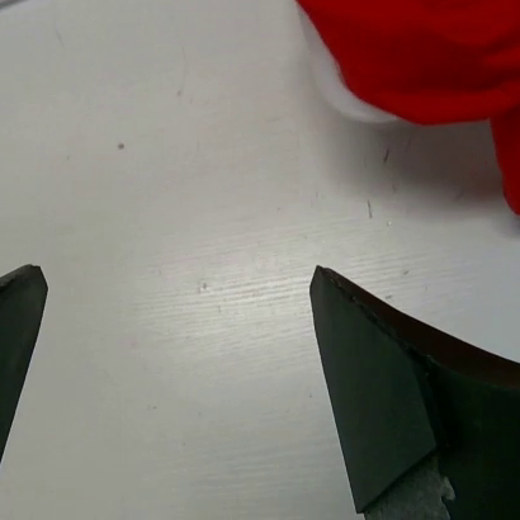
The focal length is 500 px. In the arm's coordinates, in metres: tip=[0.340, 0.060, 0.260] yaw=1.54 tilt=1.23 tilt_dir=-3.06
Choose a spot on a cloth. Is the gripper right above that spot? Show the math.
Cloth: at (453, 15)
Spot straight below the gripper: (291, 345)
Error right in the picture ≈ 0.112 m
Error up in the picture ≈ 0.153 m
Picture right, in the arm's axes = (cos(yaw), sin(yaw)) = (cos(1.54), sin(1.54)) = (0.031, 1.000)
Picture up, in the arm's axes = (-sin(yaw), cos(yaw)) = (-1.000, 0.031)
Move = error right · picture right + error up · picture up = 0.112 · (0.031, 1.000) + 0.153 · (-1.000, 0.031) = (-0.150, 0.117) m
New position = tip + move = (0.340, 0.060) + (-0.150, 0.117) = (0.190, 0.177) m
Distance to move = √((-0.150)² + 0.117²) = 0.190 m
Lined up (within 0.02 m)? 0.190 ≥ 0.02, so no
